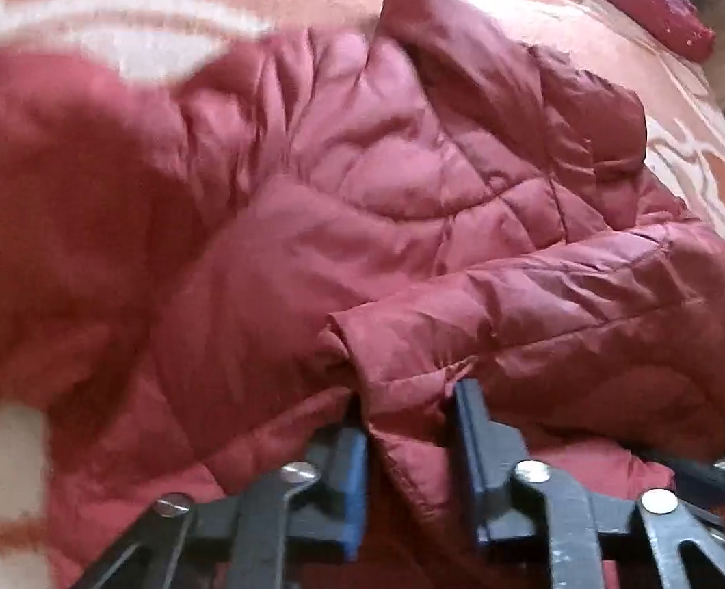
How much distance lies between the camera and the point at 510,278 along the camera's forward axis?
13.6cm

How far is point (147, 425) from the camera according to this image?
0.123 meters

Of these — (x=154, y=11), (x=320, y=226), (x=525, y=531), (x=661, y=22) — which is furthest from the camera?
(x=661, y=22)

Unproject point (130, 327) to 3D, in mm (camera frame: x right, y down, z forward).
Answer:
(-81, 12, 130)

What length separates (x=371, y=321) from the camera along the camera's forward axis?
117 millimetres

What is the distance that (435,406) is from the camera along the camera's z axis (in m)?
0.115

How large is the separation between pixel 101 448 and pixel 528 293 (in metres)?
0.154

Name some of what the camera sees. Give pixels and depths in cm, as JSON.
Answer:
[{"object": "big dark red quilted jacket", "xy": [298, 191], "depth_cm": 16.0}]

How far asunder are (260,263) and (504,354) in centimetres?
8.6

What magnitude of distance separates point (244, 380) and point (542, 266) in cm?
10.8

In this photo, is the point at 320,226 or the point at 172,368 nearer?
the point at 172,368

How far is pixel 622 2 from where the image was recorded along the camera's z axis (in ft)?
2.133

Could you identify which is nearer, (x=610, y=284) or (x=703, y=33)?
(x=610, y=284)

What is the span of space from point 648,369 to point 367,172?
144mm

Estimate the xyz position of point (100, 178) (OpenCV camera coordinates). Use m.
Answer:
(-0.087, -0.037, 0.116)

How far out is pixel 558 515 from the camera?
0.207 ft

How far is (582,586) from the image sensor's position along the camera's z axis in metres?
0.046

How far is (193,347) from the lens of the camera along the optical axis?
13.2 cm
